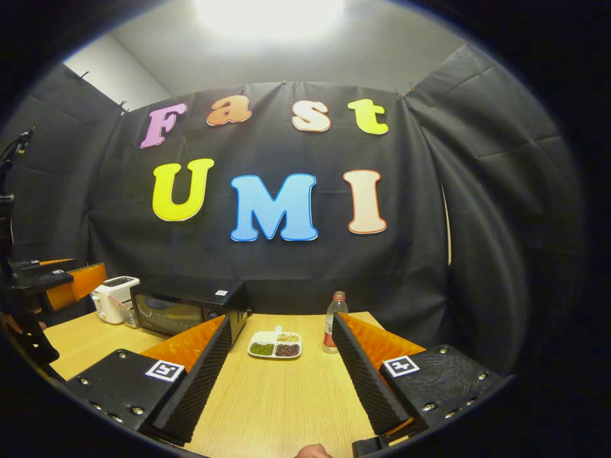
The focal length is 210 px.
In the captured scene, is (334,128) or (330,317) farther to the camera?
(334,128)

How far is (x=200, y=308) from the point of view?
440 mm

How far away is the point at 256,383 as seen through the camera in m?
0.327

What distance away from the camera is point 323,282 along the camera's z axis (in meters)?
0.766

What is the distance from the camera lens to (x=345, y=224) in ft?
2.583

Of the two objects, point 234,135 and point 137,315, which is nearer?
point 137,315

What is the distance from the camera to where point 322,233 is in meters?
0.779

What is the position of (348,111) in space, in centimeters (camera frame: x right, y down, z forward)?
(23.9, -66.6, 85.4)

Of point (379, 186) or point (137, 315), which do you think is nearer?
point (137, 315)

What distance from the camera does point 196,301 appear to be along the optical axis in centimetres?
44.0

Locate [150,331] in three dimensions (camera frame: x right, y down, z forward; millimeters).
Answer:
(-495, 389, 441)

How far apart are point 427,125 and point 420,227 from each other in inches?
23.97

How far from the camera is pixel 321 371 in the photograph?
389 millimetres

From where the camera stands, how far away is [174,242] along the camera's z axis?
733 millimetres

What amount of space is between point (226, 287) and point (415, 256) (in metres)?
0.752

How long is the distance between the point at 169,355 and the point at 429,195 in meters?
1.001

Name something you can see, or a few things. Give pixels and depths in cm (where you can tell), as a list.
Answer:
- wooden table [276, 406]
- plastic bottle [333, 315]
- oven [188, 311]: 43.8 cm

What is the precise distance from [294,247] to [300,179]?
300 mm
